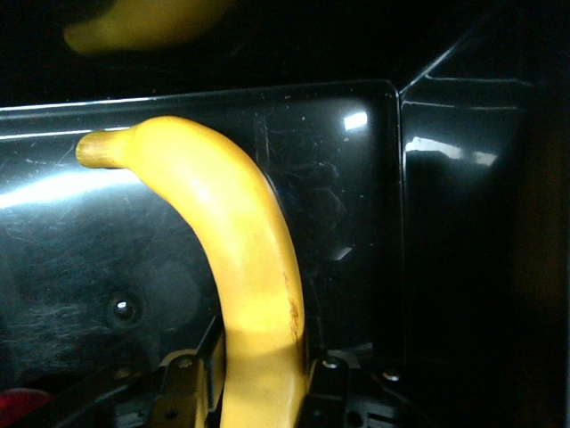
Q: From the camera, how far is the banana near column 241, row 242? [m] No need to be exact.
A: 0.13
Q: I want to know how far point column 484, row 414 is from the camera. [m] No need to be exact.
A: 0.12
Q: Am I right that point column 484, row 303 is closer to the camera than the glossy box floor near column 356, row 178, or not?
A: Yes.
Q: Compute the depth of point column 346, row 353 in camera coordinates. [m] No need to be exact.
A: 0.18
